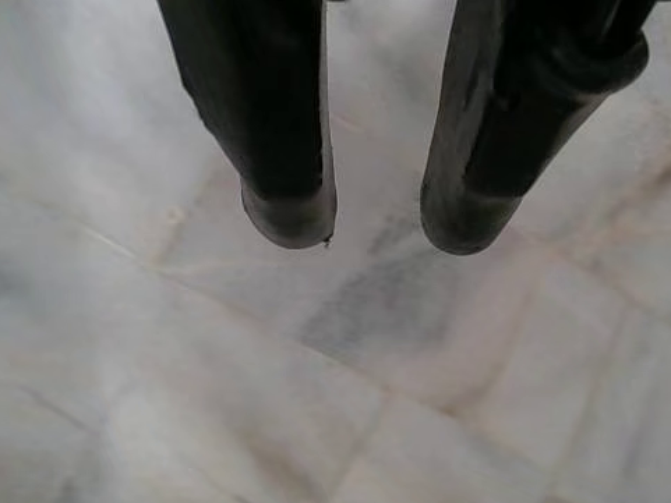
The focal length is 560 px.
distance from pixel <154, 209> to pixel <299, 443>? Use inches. Just about 12.7 inches.
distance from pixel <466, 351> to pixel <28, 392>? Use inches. Just about 20.0 inches.
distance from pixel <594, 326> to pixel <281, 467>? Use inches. Just about 17.8 inches.
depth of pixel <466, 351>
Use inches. The depth is 27.4 inches.
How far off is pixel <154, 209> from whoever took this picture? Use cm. I'd say 61.7 centimetres.
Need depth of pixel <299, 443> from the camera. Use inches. Pixel <299, 443> sits about 26.4 inches away.
